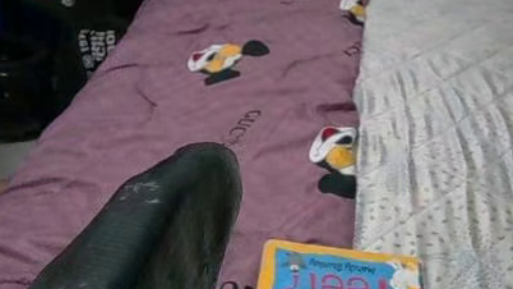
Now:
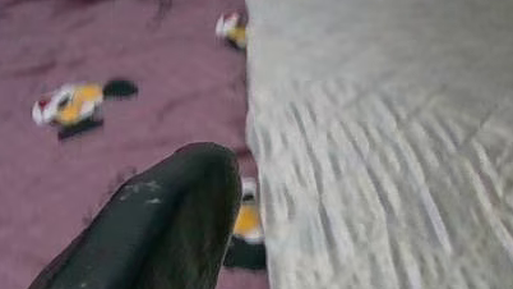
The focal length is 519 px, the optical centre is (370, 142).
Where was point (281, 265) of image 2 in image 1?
[367, 197]
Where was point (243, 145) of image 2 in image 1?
[350, 101]
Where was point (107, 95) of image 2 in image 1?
[245, 53]
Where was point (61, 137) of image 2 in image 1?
[207, 82]
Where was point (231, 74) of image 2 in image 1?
[348, 43]
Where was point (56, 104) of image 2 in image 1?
[206, 57]
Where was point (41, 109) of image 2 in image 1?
[194, 60]
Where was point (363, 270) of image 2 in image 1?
[438, 211]
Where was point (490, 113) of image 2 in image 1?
out of view
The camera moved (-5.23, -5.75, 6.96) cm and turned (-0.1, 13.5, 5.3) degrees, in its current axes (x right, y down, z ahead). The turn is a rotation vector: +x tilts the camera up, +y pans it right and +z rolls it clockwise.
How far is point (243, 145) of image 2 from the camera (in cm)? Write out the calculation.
In image 1: (350, 101)
Lens distortion: small
With the camera's turn undone = (350, 101) rotated by (0.1, -13.5, -5.3) degrees = (220, 106)
Disparity in y = 106 − 145 = -39 px
Pixels from centre = 106 − 142 = -36 px
Depth = (focal length × move down − pixels from centre × move ahead) ÷ disparity = (519 × (-5.75) − (-36) × 6.96) ÷ (-39) = (-2984.25 − (-250.56)) ÷ (-39) = -2733.69 ÷ (-39) = 70.1 cm
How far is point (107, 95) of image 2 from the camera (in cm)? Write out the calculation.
In image 1: (245, 53)
Lens distortion: small
With the camera's turn undone = (245, 53) rotated by (0.1, -13.5, -5.3) degrees = (96, 63)
Disparity in y = 63 − 95 = -32 px
Pixels from centre = 63 − 142 = -79 px
Depth = (focal length × move down − pixels from centre × move ahead) ÷ disparity = (519 × (-5.75) − (-79) × 6.96) ÷ (-32) = (-2984.25 − (-549.84)) ÷ (-32) = -2434.41 ÷ (-32) = 76.1 cm
